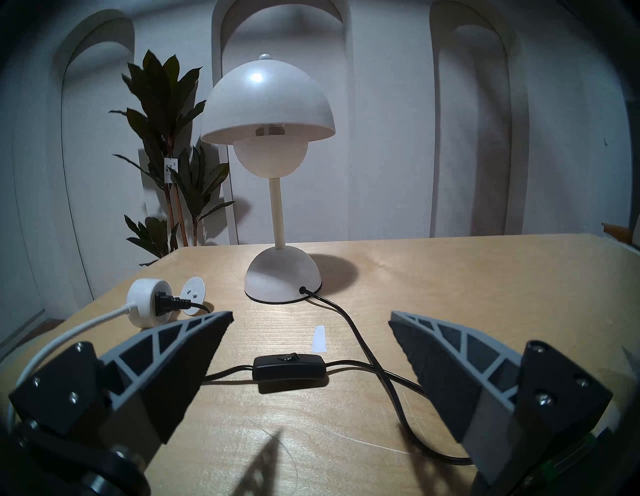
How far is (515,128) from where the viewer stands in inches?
66.42

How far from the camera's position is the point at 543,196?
1.662 m

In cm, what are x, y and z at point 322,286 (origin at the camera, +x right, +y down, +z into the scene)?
(0.9, 6.1, 37.1)

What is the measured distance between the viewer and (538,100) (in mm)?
1467

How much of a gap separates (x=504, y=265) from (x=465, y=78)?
6.364 ft

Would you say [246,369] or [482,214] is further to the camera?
[482,214]

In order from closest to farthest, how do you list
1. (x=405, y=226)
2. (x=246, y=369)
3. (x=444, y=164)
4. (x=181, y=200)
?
1. (x=246, y=369)
2. (x=181, y=200)
3. (x=405, y=226)
4. (x=444, y=164)

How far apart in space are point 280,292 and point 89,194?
2152 mm

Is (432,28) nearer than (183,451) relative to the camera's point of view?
No

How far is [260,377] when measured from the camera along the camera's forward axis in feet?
0.599

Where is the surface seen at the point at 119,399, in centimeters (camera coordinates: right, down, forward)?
(-4.9, 3.8, 4.9)

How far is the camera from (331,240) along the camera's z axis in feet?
5.942

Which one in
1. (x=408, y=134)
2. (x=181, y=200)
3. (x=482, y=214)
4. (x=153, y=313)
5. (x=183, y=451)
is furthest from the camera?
(x=482, y=214)

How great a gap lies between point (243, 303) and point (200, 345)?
258 mm

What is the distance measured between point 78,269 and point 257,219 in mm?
1617

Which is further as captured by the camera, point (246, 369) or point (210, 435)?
point (246, 369)

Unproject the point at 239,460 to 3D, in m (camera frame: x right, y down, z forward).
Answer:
(-0.049, 0.138, 0.134)

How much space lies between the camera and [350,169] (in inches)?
63.76

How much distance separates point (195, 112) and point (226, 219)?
0.637 meters

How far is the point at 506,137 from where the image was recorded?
1.742m

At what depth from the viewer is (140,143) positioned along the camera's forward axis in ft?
4.631

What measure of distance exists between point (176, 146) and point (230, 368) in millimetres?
1523

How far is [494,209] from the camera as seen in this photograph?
1.890 metres
